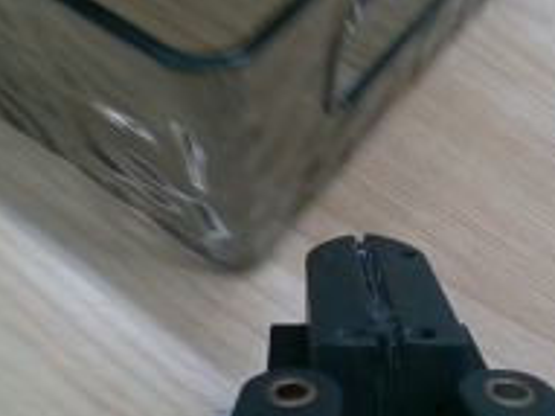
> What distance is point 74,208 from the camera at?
175 mm
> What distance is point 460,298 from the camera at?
158 mm
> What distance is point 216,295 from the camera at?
160 mm
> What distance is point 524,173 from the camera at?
178 mm
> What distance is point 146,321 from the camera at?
157 mm
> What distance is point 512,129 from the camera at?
186 mm
